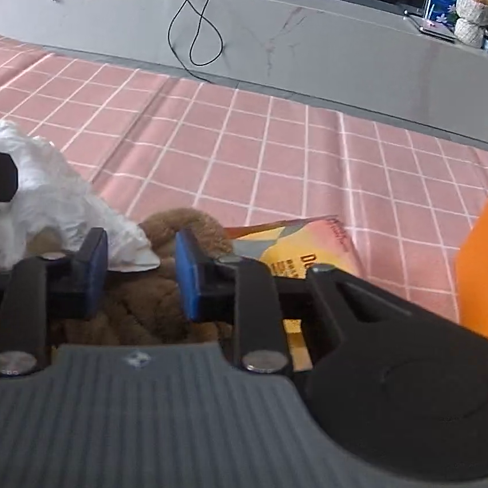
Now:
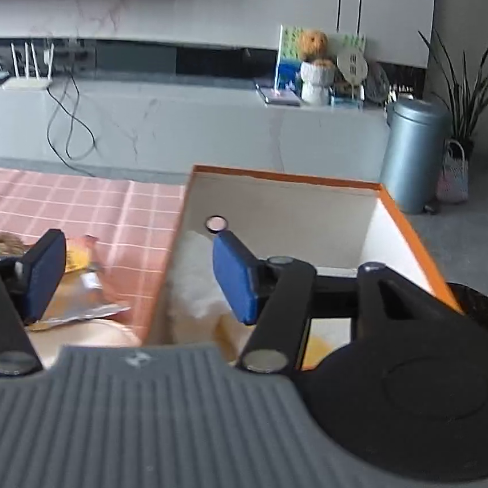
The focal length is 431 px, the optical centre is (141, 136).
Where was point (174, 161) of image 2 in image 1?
[312, 83]
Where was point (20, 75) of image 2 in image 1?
out of view
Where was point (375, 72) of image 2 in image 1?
out of view
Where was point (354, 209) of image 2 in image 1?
out of view
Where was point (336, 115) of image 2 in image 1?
out of view
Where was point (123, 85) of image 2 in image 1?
out of view
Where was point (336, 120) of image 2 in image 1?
out of view
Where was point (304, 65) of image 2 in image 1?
out of view
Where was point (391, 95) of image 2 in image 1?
out of view
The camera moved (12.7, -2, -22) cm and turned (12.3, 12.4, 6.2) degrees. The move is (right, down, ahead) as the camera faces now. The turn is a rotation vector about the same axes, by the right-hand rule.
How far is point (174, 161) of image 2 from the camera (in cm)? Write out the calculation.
Match in image 1: (312, 83)
Lens distortion: too large to triangulate
Estimated depth ≈ 164.1 cm
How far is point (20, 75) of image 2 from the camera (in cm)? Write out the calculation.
Match in image 1: out of view, so can't triangulate
Estimated depth ≈ 181.5 cm
